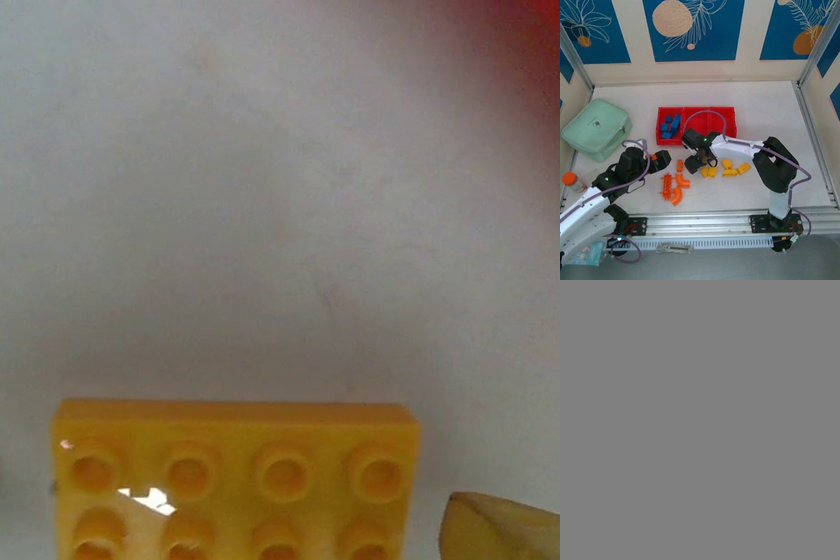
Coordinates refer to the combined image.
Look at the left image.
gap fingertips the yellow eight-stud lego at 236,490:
0.007 m
